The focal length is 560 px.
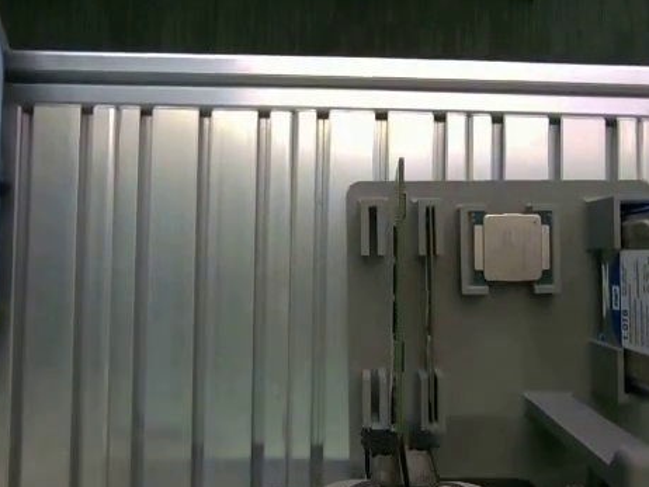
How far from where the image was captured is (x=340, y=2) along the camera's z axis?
48.55 inches

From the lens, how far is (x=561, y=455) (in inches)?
13.88

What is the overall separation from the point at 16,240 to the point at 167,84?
0.14m

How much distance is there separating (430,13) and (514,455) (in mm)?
1100

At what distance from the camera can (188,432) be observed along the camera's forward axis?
375 millimetres

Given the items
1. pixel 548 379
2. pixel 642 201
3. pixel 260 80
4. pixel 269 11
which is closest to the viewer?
pixel 642 201

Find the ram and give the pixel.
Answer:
[399,303]

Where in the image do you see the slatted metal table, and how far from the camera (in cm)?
(204, 319), 37.7 cm

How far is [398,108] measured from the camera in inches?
14.75

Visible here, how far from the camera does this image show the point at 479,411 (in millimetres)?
356

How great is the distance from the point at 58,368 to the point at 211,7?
3.463 ft

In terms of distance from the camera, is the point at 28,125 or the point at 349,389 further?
the point at 28,125

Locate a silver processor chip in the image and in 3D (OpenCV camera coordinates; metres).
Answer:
(510, 246), at (0.119, 0.002, 0.345)

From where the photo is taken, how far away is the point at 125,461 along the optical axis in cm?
37.6

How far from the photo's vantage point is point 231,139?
0.38 m

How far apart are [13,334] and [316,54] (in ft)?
3.25

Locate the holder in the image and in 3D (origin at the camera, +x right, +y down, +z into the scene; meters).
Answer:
(499,362), at (0.115, 0.079, 0.356)

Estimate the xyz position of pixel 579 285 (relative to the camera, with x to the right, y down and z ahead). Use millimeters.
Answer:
(170, 28, 355)

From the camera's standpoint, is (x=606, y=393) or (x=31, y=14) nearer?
(x=606, y=393)

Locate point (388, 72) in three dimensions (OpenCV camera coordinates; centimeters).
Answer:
(4.4, -11.7, 37.5)

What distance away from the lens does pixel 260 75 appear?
1.243 feet
